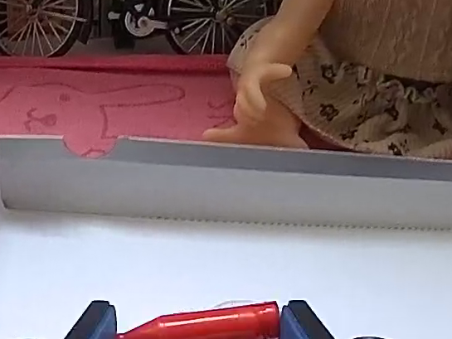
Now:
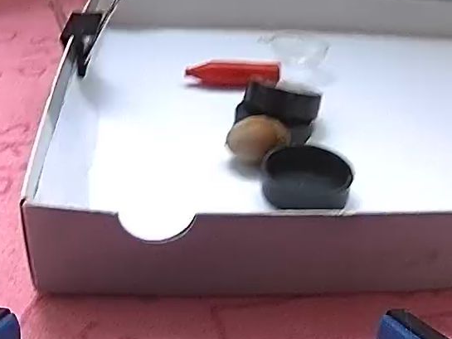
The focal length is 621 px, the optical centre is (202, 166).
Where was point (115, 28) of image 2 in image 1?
[19, 221]
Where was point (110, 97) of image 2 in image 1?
out of view
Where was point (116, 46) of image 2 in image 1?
[9, 271]
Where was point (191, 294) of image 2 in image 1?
out of view
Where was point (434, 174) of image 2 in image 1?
out of view
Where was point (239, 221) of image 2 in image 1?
out of view
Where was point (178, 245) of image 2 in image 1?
out of view
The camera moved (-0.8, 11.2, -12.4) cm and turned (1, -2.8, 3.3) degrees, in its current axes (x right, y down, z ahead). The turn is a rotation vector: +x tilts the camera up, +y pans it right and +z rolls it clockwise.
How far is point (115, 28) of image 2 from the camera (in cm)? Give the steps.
Same point in image 1: (19, 221)
Lens distortion: too large to triangulate
Depth ≈ 36.0 cm
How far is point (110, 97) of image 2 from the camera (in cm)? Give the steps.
Same point in image 1: out of view, so can't triangulate
Depth ≈ 28.6 cm
